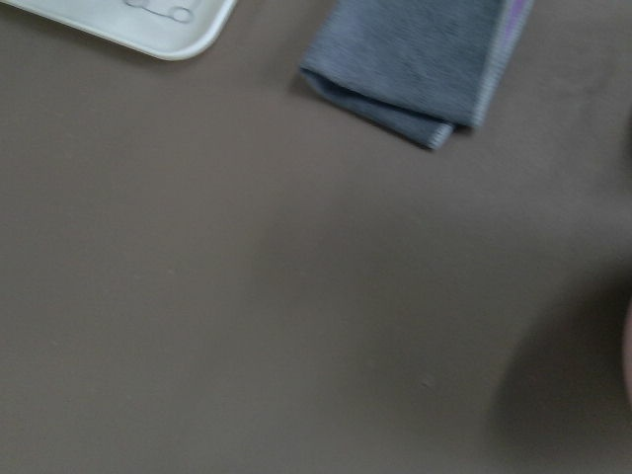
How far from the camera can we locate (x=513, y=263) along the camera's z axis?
11.15 inches

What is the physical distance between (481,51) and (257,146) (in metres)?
0.16

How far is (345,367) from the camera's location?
281 millimetres

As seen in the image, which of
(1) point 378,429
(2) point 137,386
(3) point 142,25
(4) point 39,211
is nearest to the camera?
(1) point 378,429

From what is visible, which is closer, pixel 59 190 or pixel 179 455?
pixel 179 455

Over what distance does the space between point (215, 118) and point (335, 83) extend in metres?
0.09

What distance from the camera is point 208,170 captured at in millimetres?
317

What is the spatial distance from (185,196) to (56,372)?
5.61 inches

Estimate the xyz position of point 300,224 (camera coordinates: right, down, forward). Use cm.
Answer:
(-1.1, -0.7, 30.2)

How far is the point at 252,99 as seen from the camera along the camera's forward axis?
0.33 metres

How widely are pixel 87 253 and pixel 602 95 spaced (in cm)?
36.2

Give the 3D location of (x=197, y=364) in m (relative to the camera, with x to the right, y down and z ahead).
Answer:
(-0.076, 0.082, 0.290)

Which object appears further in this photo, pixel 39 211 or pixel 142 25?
pixel 142 25

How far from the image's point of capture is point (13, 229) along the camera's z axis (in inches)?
12.76

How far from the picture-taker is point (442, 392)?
272 mm

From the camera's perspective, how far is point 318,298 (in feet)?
0.95

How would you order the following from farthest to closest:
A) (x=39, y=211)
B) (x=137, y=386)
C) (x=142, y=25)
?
(x=142, y=25) → (x=39, y=211) → (x=137, y=386)

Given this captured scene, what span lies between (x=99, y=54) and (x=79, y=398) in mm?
249

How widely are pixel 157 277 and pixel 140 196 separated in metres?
0.06

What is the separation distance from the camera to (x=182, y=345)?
0.964 ft

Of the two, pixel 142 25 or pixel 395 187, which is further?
pixel 142 25

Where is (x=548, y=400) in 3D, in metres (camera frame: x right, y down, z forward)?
(0.134, 0.096, 0.265)

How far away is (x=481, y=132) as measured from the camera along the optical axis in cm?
30.2
